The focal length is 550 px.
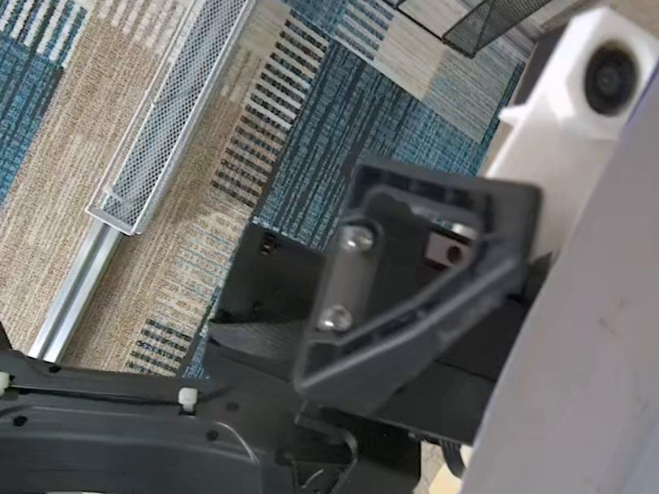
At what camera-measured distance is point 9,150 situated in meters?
0.763

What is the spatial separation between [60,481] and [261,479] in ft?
0.345

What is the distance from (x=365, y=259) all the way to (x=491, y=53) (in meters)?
0.796

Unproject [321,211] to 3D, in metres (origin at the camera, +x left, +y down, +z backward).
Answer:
(0.003, -0.042, -0.823)

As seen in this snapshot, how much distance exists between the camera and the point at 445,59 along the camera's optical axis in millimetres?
842

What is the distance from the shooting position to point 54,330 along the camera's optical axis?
75.7cm

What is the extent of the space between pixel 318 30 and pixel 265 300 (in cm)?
65.4

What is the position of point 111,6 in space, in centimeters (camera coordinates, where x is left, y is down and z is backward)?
(25.1, -26.3, -77.6)

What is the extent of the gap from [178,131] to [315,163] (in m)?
0.178

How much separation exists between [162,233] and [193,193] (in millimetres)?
65

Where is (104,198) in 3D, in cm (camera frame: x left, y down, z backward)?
(26.4, -4.7, -75.1)

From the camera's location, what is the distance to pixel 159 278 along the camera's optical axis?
79.7 cm

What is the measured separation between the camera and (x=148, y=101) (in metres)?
0.779

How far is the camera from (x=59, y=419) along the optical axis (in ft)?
0.921

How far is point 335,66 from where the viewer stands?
822 millimetres

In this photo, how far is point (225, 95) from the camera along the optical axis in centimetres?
80.3

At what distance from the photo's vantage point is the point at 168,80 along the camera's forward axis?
761mm

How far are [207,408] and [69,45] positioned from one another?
0.620 m
